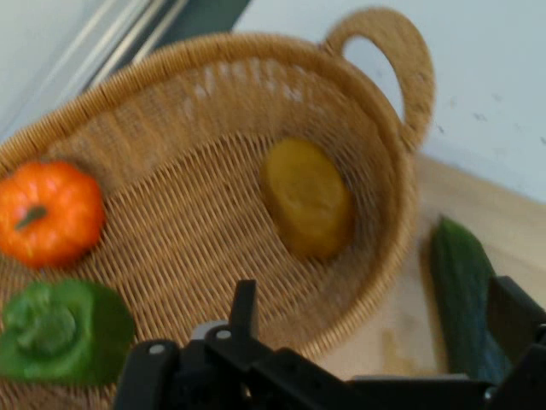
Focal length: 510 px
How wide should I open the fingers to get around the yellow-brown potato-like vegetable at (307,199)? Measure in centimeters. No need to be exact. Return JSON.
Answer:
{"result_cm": 6}
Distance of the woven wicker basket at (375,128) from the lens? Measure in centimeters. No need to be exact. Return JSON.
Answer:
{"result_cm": 35}
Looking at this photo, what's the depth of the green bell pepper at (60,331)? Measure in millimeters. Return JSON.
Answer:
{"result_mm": 321}
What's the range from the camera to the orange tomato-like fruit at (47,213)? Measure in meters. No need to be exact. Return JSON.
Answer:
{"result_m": 0.37}
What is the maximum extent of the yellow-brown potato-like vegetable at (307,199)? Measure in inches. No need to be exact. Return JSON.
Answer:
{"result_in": 4}
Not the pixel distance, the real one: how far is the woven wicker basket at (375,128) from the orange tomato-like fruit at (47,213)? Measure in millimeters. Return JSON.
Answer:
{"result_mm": 238}
